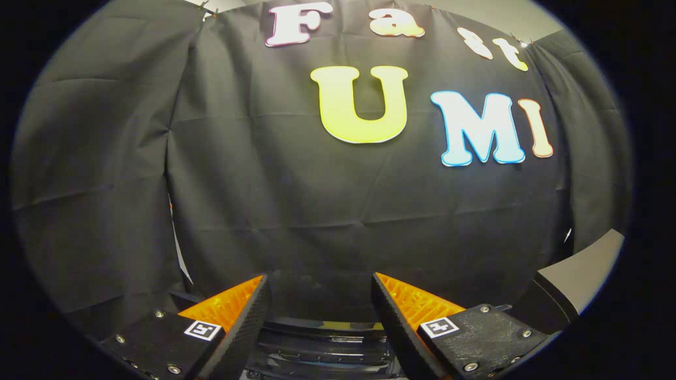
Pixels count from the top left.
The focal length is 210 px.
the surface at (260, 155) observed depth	59.1 cm
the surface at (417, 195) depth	63.8 cm
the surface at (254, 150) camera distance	58.7 cm
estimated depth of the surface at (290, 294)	62.2 cm
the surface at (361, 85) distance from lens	62.5 cm
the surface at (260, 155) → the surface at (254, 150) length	2.6 cm
